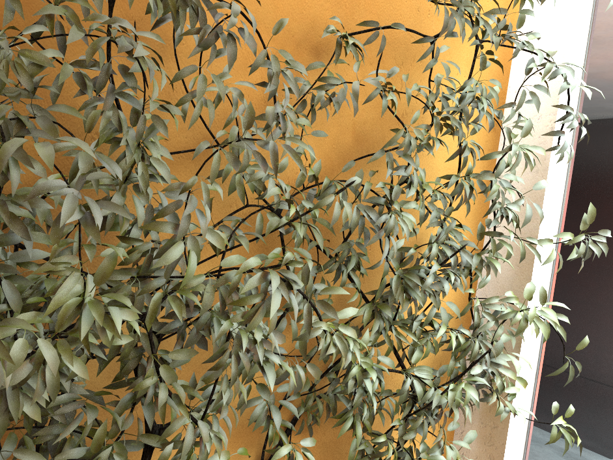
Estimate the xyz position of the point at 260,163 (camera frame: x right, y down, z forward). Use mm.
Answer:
(-97, -139, 1216)

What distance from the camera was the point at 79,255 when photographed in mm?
1117

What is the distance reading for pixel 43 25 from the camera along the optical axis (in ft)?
4.16

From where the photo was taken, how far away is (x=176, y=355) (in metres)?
1.25

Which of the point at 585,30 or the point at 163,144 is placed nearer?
the point at 163,144

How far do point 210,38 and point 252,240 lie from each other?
1.63 feet

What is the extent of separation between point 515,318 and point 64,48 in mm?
1522

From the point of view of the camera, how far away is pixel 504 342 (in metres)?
2.06

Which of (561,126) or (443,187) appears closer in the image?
(443,187)

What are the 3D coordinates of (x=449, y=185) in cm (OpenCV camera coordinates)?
(48, -15, 192)

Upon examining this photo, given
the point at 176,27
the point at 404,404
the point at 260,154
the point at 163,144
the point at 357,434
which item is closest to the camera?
the point at 260,154

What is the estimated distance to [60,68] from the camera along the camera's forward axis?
1465mm

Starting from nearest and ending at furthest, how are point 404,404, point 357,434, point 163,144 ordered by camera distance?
point 163,144
point 357,434
point 404,404

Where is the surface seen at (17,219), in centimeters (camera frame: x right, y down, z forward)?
(-54, -2, 109)

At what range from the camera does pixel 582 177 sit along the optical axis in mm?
5467

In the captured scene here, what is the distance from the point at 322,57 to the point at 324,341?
95cm

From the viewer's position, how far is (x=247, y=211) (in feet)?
5.84

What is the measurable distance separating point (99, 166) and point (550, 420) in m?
5.23

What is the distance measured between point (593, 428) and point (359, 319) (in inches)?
162

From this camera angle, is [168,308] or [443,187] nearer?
[168,308]

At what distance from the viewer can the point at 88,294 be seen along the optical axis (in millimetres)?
1098

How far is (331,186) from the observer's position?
174 cm

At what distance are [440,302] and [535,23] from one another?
1.23 m
